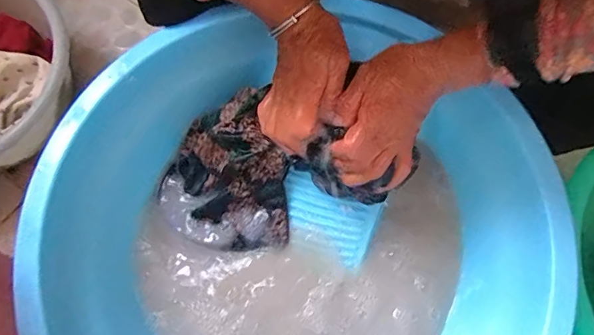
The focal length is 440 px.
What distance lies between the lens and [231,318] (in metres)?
0.459

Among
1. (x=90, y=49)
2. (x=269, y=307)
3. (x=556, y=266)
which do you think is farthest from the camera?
(x=90, y=49)

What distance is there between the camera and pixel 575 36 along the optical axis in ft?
0.955

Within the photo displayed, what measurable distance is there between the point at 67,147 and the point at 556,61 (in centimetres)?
42.6

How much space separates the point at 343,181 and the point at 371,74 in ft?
0.347

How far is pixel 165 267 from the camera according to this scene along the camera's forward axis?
0.486 meters

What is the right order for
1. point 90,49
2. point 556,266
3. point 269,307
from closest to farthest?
point 556,266 → point 269,307 → point 90,49

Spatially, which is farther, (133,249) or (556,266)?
(133,249)

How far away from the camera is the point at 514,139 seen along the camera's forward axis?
1.413 ft

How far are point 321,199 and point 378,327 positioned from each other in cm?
14.9

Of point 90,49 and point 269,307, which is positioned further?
point 90,49

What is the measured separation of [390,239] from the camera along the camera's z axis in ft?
1.596

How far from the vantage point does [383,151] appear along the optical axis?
1.303ft

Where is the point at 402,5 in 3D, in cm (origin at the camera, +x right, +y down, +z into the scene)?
(15.0, -23.0, 61.0)

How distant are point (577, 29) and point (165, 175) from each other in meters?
0.431

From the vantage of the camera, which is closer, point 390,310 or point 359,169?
point 359,169

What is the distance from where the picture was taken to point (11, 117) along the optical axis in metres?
0.548

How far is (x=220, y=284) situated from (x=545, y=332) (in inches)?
12.31

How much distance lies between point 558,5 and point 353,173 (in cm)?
20.9

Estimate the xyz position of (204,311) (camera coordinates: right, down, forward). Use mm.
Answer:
(-98, 152, 467)

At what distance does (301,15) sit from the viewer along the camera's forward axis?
390 millimetres

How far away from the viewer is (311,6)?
39.2 centimetres

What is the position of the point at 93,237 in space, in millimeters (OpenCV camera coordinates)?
(-205, 71, 448)
